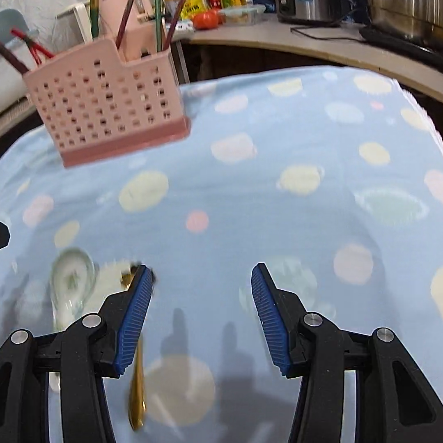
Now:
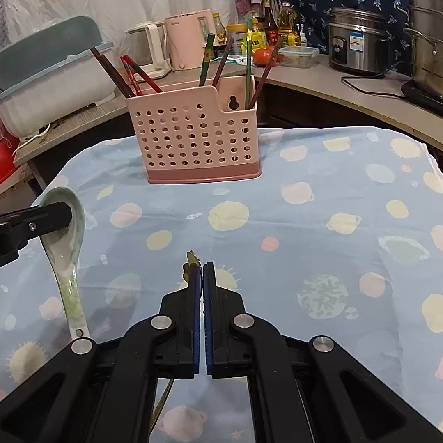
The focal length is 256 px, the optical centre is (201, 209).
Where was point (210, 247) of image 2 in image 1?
[120, 237]
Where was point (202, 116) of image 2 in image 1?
[102, 74]
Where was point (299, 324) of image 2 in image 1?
[244, 338]
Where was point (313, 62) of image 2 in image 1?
[259, 19]
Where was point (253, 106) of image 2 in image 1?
[164, 51]
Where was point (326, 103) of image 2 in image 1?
[276, 56]
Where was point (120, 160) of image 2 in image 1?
[41, 149]
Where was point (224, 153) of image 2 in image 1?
[137, 115]
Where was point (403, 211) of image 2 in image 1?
[383, 156]
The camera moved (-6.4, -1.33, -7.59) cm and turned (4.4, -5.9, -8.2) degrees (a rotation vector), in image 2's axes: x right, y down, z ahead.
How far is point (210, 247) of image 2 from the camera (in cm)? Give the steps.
In image 1: (120, 237)
Lens distortion: small
Corrected for the turn = (120, 237) rotated by (-4.4, 5.9, 8.2) degrees = (143, 246)
Shift in x = 143 - 210 = -67 px
Pixels from centre = 143 - 201 = -58 px
Depth = (focal length · move right - pixels from centre · move ahead) / shift = (256 · (-6.4) - (-58) · (-7.59)) / (-67) = (-1638.4 - 440.22) / (-67) = -2078.62 / (-67) = 31.0 cm
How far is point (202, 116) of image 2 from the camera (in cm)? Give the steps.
In image 1: (102, 74)
Lens distortion: too large to triangulate
Depth ≈ 33.7 cm
